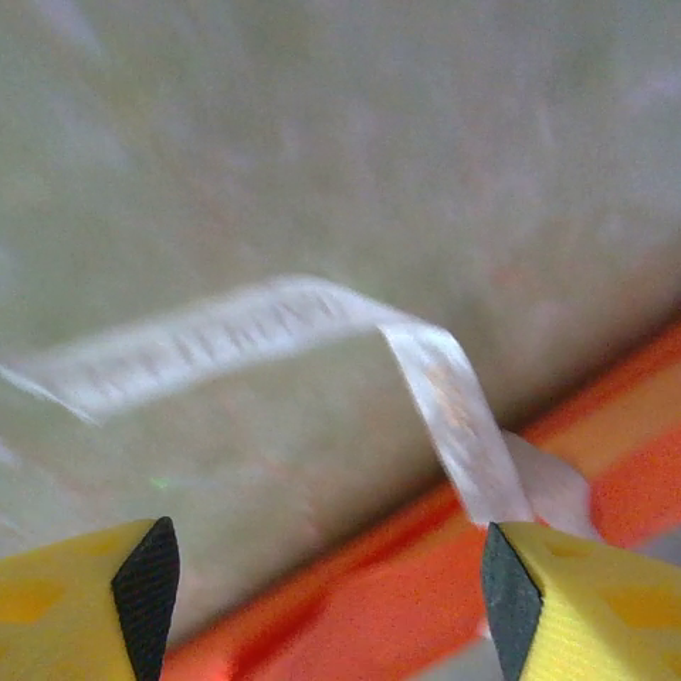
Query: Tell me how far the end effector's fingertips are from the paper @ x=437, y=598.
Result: 253 mm
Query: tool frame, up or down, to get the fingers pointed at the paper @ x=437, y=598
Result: down
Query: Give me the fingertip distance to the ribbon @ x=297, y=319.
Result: 102 mm
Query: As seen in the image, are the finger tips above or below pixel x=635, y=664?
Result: above
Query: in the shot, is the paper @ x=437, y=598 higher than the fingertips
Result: no
